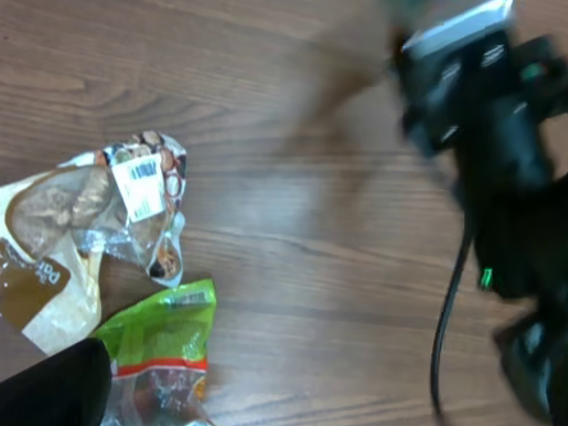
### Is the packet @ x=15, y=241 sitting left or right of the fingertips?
Confirmed: left.

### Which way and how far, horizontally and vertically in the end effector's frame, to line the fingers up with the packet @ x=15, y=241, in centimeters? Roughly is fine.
It's 25 cm left and 9 cm down.

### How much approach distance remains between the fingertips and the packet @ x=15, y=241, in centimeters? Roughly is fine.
Around 22 cm forward.

